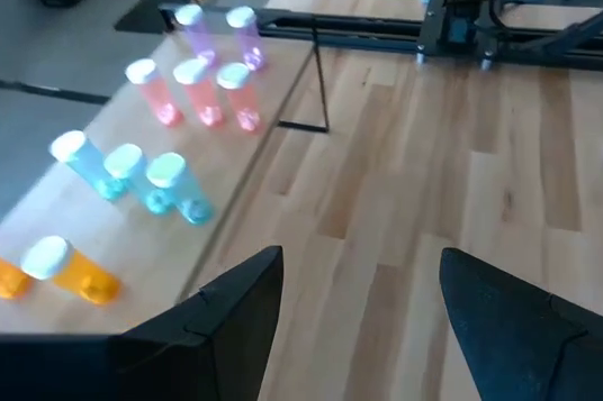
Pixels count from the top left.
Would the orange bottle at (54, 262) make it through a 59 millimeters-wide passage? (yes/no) Yes.
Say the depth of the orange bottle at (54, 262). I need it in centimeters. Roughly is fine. 22 centimeters.
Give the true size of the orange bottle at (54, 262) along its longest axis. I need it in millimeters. 65 millimeters.
